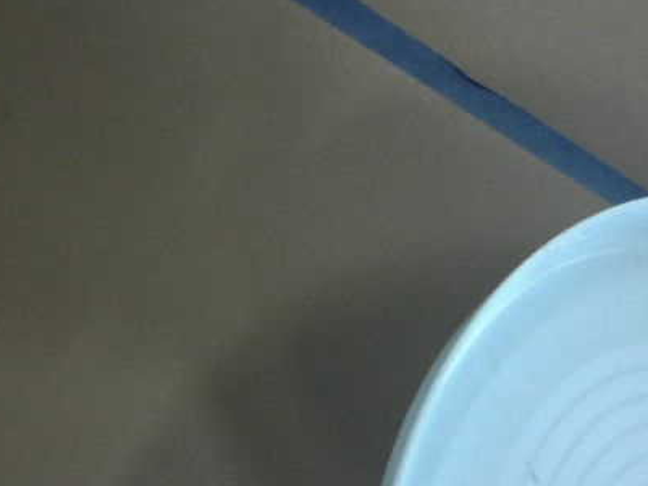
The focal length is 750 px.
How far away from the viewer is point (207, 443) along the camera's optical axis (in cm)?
19.7

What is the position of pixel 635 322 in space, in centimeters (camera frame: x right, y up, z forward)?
(7.9, -2.0, 19.3)

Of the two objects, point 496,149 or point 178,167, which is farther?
point 496,149

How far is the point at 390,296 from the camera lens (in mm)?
209

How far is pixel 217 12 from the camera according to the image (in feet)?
0.618

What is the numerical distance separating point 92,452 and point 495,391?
0.328 ft

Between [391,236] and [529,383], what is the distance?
0.053 m

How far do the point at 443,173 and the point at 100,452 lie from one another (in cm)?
11.7

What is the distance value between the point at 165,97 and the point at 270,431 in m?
0.092

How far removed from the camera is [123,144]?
184mm

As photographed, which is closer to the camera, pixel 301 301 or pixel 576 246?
pixel 576 246

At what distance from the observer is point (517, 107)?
21.6 cm

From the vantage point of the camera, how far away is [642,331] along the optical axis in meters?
0.194

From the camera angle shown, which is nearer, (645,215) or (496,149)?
(645,215)

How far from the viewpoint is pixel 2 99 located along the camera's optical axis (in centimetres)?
17.5

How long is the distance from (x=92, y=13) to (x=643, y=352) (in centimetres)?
16.2

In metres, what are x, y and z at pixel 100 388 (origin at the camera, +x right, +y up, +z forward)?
(-0.055, -0.036, 0.188)

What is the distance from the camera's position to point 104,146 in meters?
0.183

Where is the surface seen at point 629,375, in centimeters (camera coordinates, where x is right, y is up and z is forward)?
(7.8, -3.4, 19.4)

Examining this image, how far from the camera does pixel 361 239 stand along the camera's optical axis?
0.205 m
